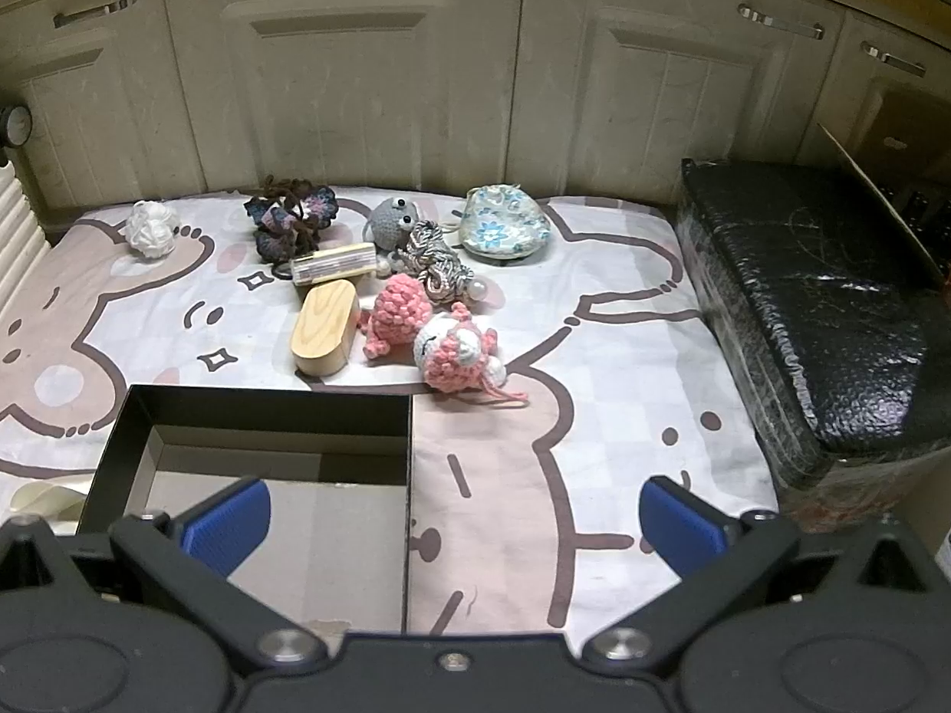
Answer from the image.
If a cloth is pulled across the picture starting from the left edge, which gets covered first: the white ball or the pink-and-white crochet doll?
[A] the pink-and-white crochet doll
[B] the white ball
[B] the white ball
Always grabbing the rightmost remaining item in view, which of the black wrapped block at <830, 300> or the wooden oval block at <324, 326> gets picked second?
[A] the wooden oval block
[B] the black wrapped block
[A] the wooden oval block
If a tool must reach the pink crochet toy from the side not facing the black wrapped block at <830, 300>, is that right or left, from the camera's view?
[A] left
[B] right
[A] left
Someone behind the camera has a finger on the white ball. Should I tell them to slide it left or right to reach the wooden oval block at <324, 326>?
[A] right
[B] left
[A] right
